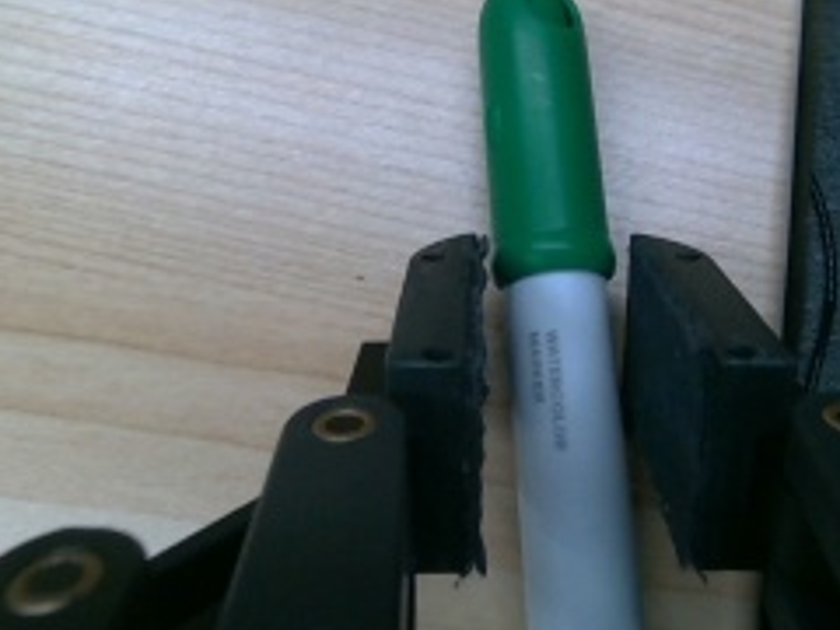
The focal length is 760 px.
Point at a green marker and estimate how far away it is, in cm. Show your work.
Pixel: (544, 155)
Edge pixels: (513, 325), (607, 317)
Size in the image = sqrt((607 - 513)^2 + (325 - 317)^2) = 94 px
Real size ≈ 1.1 cm
Distance = focal length * real size / size in the image = 760 * 1.1 / 94 = 8.9 cm
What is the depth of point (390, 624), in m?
0.048
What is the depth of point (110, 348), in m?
0.112
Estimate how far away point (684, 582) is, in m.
0.088
